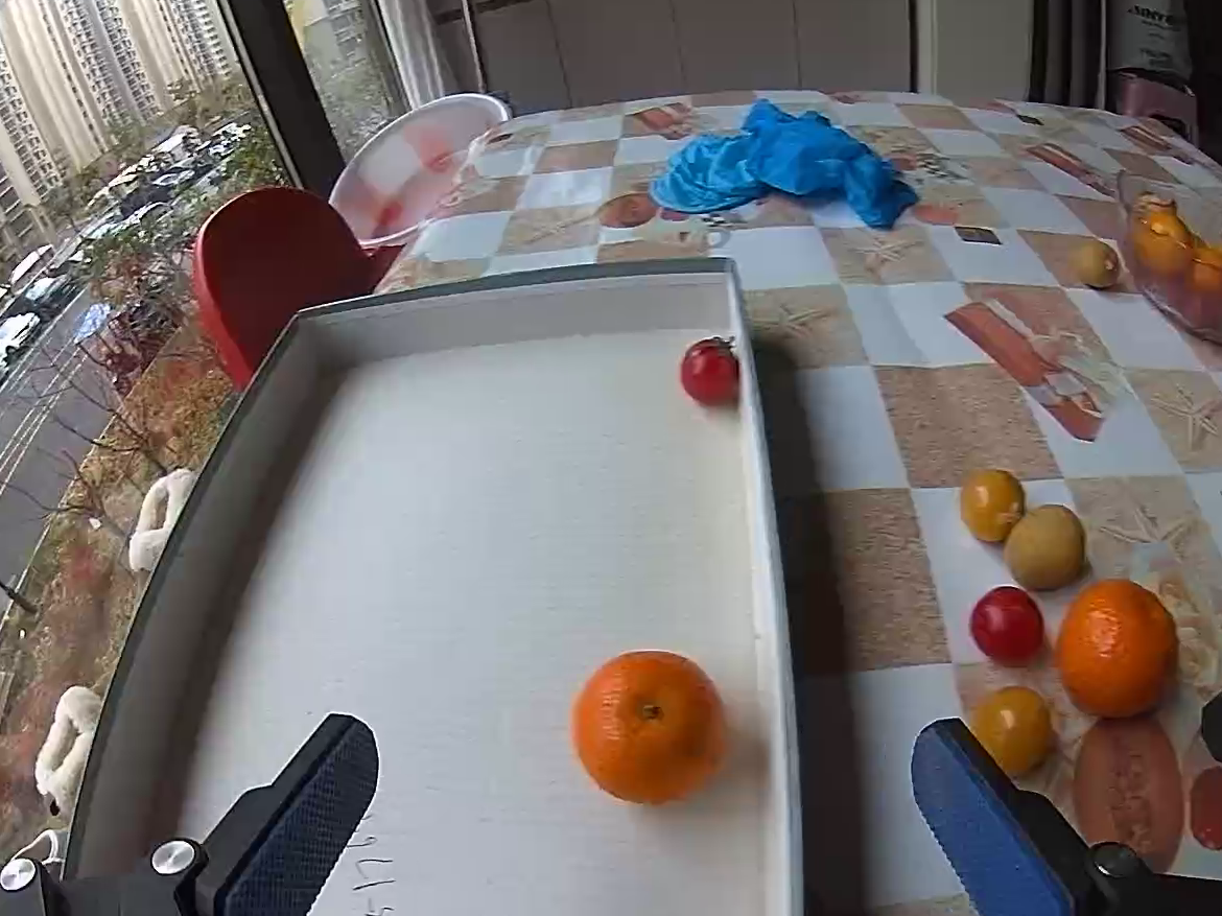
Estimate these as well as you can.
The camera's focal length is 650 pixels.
Identify the smaller object in real life: the orange at (649, 733) or the red tomato at (1003, 620).
A. the orange B. the red tomato
-> B.
Which side is the orange at (649, 733) on compared to the white tray at (452, 502) in the image, right or left?
A. left B. right
-> B.
Which way, up or down in the image, would the yellow fruit at (1043, 544) have to slide to end up at the orange at (649, 733)?
A. up B. down
-> B.
Taking the white tray at (452, 502) as the reference point, is the red tomato at (1003, 620) to the right or to the left in the picture?
A. left B. right
-> B.
To get to the yellow fruit at (1043, 544) in this view, which way must the white tray at (452, 502) slide, left or right?
A. left B. right
-> B.
